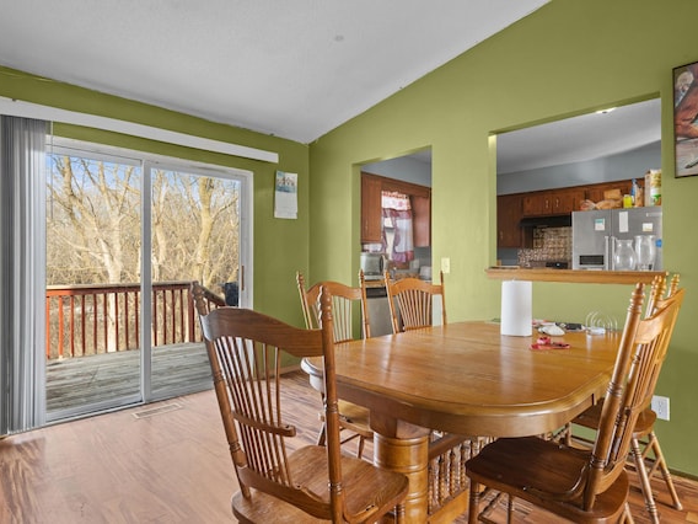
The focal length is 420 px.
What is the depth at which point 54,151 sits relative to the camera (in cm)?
304

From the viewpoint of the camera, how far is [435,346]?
70.8 inches

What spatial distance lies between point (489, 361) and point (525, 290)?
1.75ft

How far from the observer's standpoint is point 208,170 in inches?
150

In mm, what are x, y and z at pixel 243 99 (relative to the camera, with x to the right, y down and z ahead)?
(-878, -1359, 3493)

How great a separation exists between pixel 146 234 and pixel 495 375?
119 inches

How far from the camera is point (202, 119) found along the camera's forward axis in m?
3.73

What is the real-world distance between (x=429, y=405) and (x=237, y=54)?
2.72 metres

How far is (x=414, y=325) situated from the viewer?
2.48 m

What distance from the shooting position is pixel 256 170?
4.13m

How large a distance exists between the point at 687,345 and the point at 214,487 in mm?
2655

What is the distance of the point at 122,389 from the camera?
3736 millimetres

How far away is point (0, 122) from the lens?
271 centimetres

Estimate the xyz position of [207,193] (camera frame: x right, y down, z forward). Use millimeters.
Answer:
(-1315, -631, 3873)

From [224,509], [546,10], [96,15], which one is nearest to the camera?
[224,509]

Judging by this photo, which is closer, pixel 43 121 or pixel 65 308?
pixel 43 121

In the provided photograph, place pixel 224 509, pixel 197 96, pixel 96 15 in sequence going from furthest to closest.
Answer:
pixel 197 96 → pixel 96 15 → pixel 224 509

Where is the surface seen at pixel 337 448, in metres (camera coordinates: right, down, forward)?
(-0.03, 0.43, 0.97)

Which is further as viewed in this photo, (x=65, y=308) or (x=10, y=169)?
(x=65, y=308)

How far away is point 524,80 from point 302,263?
267cm

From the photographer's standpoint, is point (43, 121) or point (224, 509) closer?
point (224, 509)

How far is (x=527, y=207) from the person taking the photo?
233 inches

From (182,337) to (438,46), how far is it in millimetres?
3964
